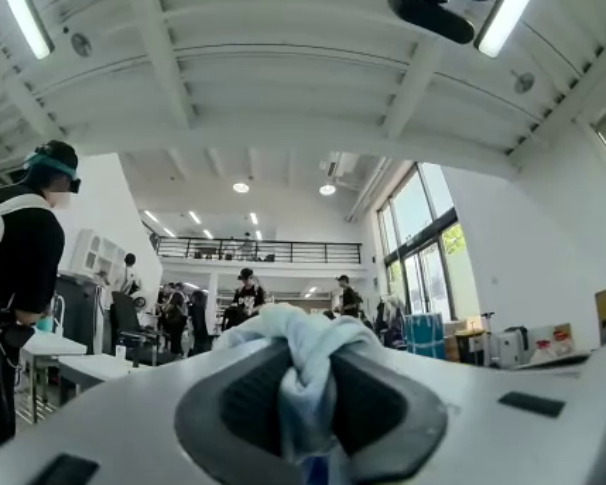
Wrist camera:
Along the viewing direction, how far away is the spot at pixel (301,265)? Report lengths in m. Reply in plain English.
The depth is 7.14 meters.

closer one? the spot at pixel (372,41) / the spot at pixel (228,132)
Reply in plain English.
The spot at pixel (372,41) is in front.

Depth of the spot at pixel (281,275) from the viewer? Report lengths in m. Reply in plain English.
About 7.04 meters.

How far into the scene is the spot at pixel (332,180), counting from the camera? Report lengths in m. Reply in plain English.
It's roughly 6.99 meters from the lens.

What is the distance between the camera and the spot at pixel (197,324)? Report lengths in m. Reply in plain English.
2.23 meters or so.

